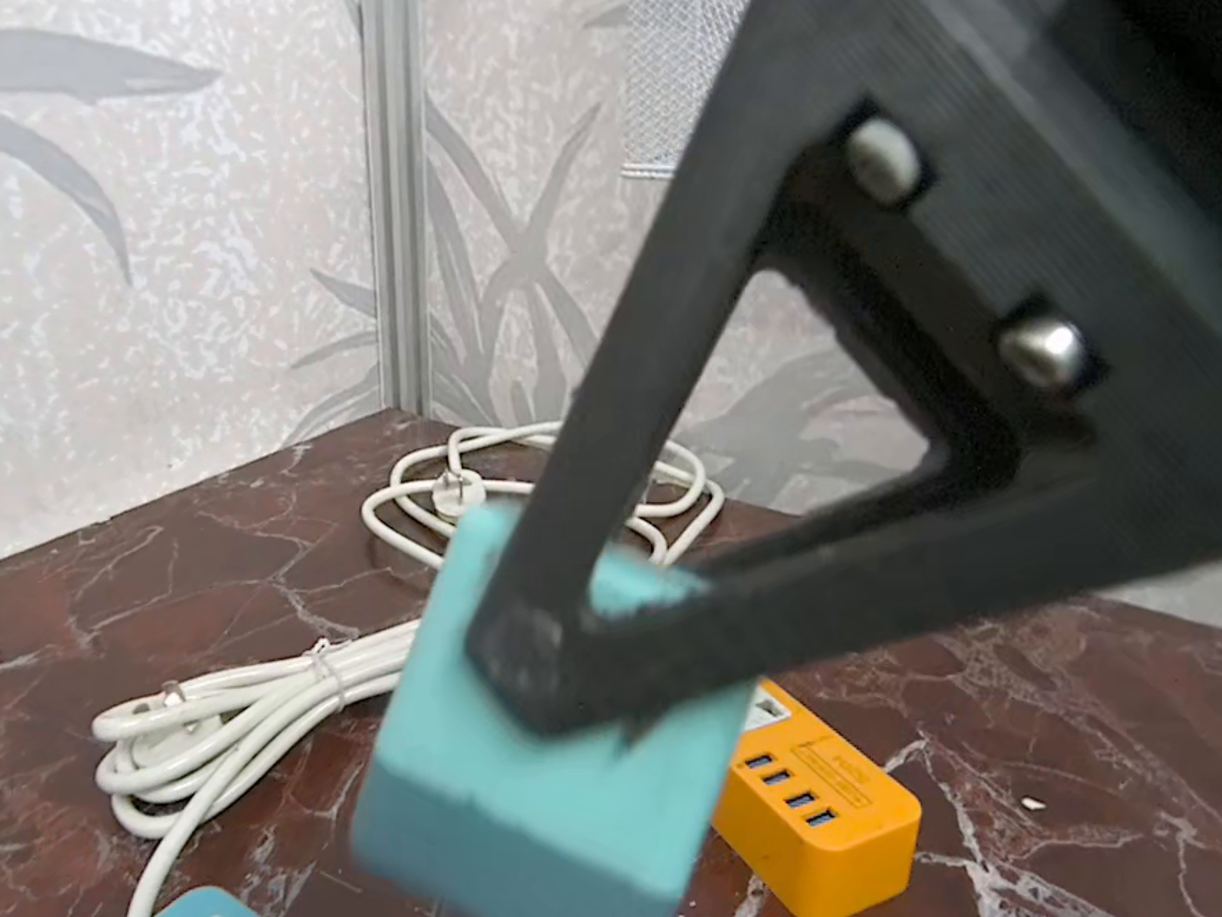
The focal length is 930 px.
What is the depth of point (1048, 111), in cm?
7.3
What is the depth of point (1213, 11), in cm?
6.7
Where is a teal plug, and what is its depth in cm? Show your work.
Pixel: (548, 833)
Edge pixels: (402, 674), (709, 817)
Size in pixels = sqrt((709 - 402)^2 + (817 - 674)^2) = 339 px
Actual size ≈ 3.9 cm
Distance = focal length * actual size / size in pixels = 930 * 3.9 / 339 = 10.7 cm
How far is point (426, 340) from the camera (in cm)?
82.7
